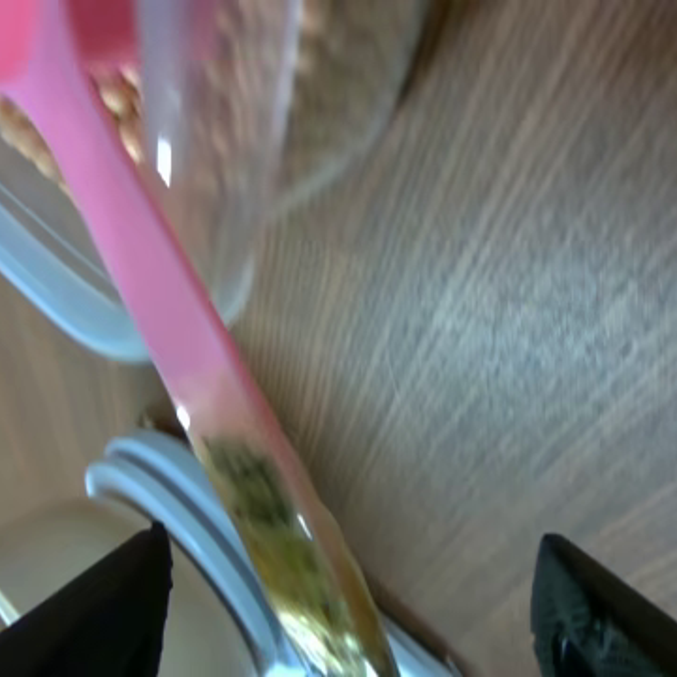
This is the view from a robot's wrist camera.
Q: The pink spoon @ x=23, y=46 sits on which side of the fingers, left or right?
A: Left
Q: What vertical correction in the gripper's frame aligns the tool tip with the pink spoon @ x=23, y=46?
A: Up: 0.073 m
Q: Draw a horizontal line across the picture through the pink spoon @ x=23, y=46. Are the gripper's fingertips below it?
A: Yes
